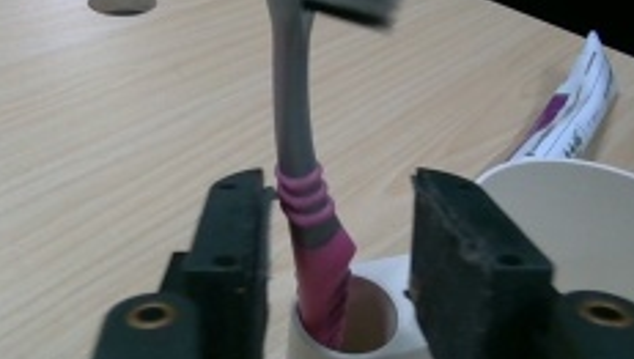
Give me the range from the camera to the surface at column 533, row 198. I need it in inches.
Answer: 6.8 inches
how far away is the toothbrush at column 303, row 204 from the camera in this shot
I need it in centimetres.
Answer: 8.4 centimetres
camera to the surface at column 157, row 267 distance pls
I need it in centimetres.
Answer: 24.1 centimetres
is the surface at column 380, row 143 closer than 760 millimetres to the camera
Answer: yes
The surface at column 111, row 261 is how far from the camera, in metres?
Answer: 0.240 metres
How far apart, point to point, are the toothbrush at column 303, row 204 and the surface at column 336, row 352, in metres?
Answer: 0.039 metres
